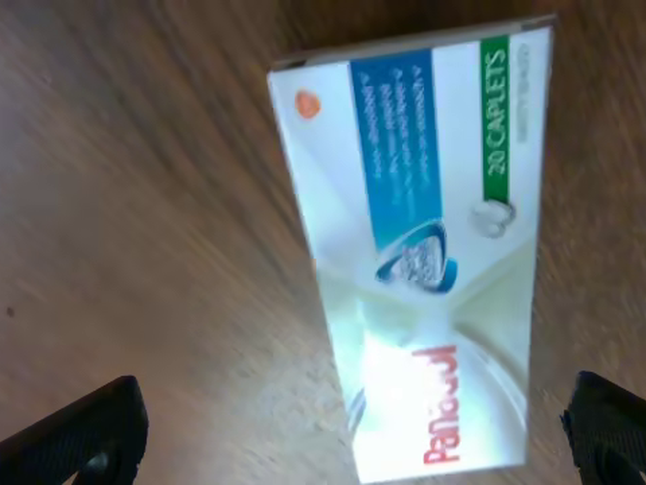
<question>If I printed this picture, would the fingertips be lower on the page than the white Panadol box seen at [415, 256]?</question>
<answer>Yes.</answer>
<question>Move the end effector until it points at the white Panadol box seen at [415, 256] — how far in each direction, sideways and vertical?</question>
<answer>The move is 1.3 centimetres right and 2.7 centimetres up.</answer>
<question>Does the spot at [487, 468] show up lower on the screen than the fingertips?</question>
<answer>Yes.</answer>
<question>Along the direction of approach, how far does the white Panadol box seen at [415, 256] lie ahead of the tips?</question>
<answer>It's 1.4 centimetres.</answer>
